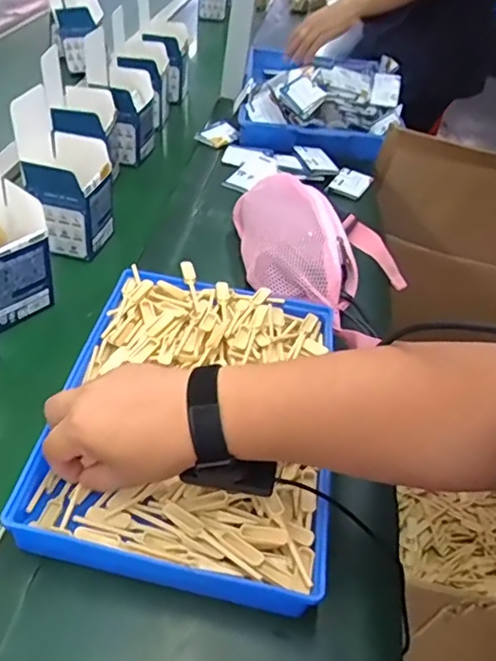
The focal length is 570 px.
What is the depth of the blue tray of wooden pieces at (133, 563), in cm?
50.9
